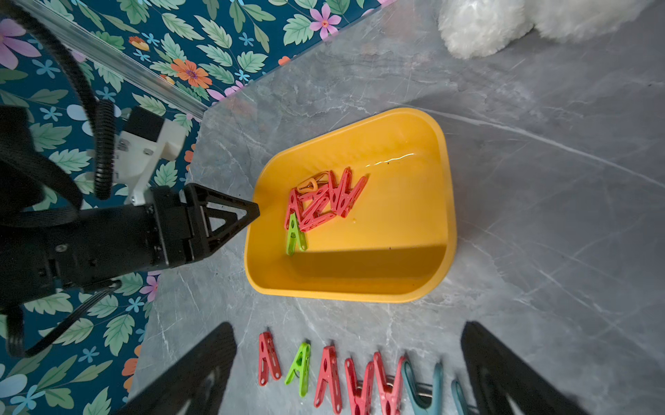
Question: In a sideways sweep starting at the far left edge of the camera view, does the gripper line up with the red plastic clothespin at (389,392) after or before its current spot?
Answer: after

Question: Would you disagree or agree with calling it a mistake to say the green clothespin at (301,362) is right of the gripper from the camera's view?
Answer: agree

